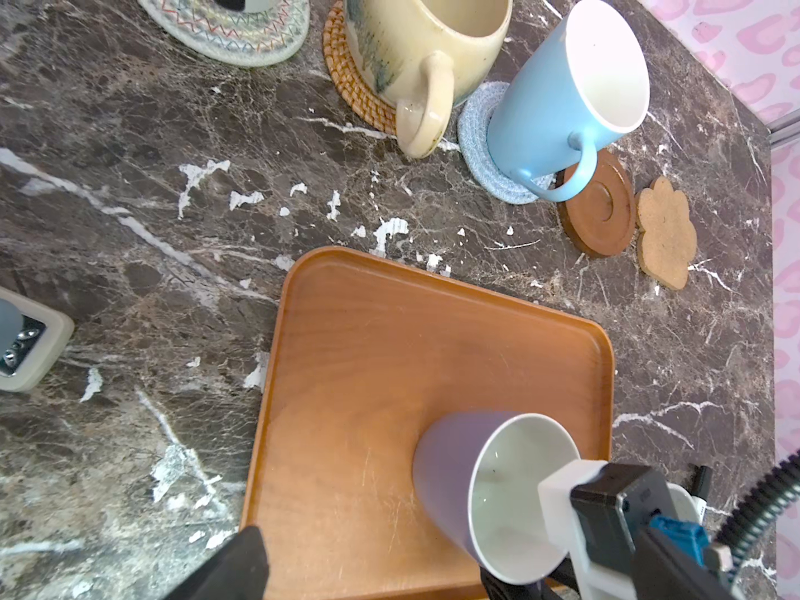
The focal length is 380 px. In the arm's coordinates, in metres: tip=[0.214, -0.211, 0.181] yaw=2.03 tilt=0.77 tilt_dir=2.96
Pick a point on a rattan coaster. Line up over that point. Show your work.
Rattan coaster: pixel (341, 75)
Going straight down, the gripper lands at: (308, 451)
Offset right in the image ≈ 0.012 m
Offset up in the image ≈ 0.247 m
Image right, in the arm's axes = (cos(yaw), sin(yaw)) = (cos(2.03), sin(2.03)) = (-0.443, 0.896)
Image up, in the arm's axes = (-sin(yaw), cos(yaw)) = (-0.896, -0.443)
Move = offset right × image right + offset up × image up = 0.012 × (-0.443, 0.896) + 0.247 × (-0.896, -0.443) = (-0.227, -0.099) m
Goal = tip + move = (0.214, -0.211) + (-0.227, -0.099) = (-0.013, -0.310) m
Distance to move = √((-0.227)² + (-0.099)²) = 0.248 m
Lined up before moving (within 0.02 m)? 0.248 ≥ 0.02, so no
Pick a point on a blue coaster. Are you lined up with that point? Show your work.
Blue coaster: pixel (477, 133)
Going straight down, the gripper lands at: (308, 451)
Offset right in the image ≈ 0.128 m
Offset up in the image ≈ 0.241 m
Image right, in the arm's axes = (cos(yaw), sin(yaw)) = (cos(2.03), sin(2.03)) = (-0.443, 0.896)
Image up, in the arm's axes = (-sin(yaw), cos(yaw)) = (-0.896, -0.443)
Move = offset right × image right + offset up × image up = 0.128 × (-0.443, 0.896) + 0.241 × (-0.896, -0.443) = (-0.273, 0.008) m
Goal = tip + move = (0.214, -0.211) + (-0.273, 0.008) = (-0.059, -0.203) m
Distance to move = √((-0.273)² + 0.008²) = 0.273 m
Lined up (within 0.02 m)? 0.273 ≥ 0.02, so no
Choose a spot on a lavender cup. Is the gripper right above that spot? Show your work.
Lavender cup: pixel (444, 469)
Going straight down, the gripper lands at: (308, 451)
Offset right in the image ≈ 0.072 m
Offset up in the image ≈ -0.009 m
Image right, in the arm's axes = (cos(yaw), sin(yaw)) = (cos(2.03), sin(2.03)) = (-0.443, 0.896)
Image up, in the arm's axes = (-sin(yaw), cos(yaw)) = (-0.896, -0.443)
Move = offset right × image right + offset up × image up = 0.072 × (-0.443, 0.896) + (-0.009) × (-0.896, -0.443) = (-0.024, 0.068) m
Goal = tip + move = (0.214, -0.211) + (-0.024, 0.068) = (0.190, -0.143) m
Distance to move = √((-0.024)² + 0.068²) = 0.072 m
Lined up (within 0.02 m)? 0.072 ≥ 0.02, so no
